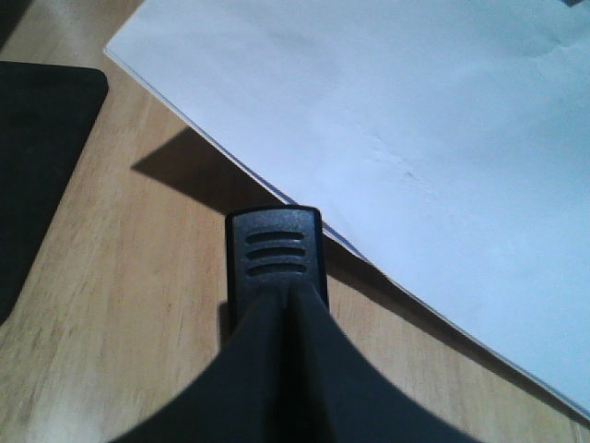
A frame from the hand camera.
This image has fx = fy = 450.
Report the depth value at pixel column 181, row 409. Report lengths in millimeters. Close to 65 millimeters.
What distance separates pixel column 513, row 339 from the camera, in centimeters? 20.8 centimeters, roughly.
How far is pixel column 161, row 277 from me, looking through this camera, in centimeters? Roughly 23.5 centimeters from the viewpoint.
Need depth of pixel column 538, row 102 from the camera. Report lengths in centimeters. It's about 26.9 centimeters away.
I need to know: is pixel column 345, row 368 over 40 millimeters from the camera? Yes.
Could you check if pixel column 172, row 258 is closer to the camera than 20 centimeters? No.
